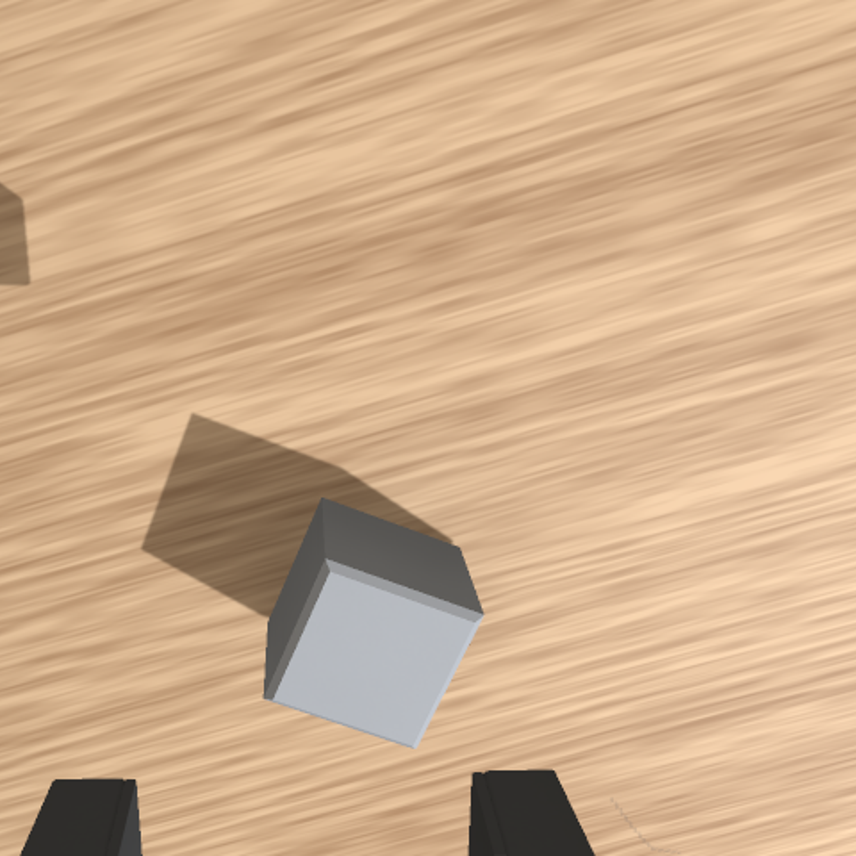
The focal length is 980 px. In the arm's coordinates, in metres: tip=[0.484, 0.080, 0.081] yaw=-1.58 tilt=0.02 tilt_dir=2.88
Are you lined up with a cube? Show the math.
Cube: at (370, 625)
Spot straight below the gripper: (302, 521)
Offset right in the image ~ 0.012 m
Offset up in the image ~ -0.006 m
Image right, in the arm's axes = (cos(yaw), sin(yaw)) = (cos(-1.58), sin(-1.58)) = (-0.009, -1.000)
Image up, in the arm's axes = (-sin(yaw), cos(yaw)) = (1.000, -0.009)
Move = offset right * image right + offset up * image up = 0.012 * (-0.009, -1.000) + (-0.006) * (1.000, -0.009) = (-0.006, -0.012) m
Target = tip + move = (0.484, 0.080) + (-0.006, -0.012) = (0.478, 0.068) m
Length of the move = sqrt((-0.006)**2 + (-0.012)**2) = 0.013 m
Lined up (within 0.02 m)? 0.013 < 0.02, so yes
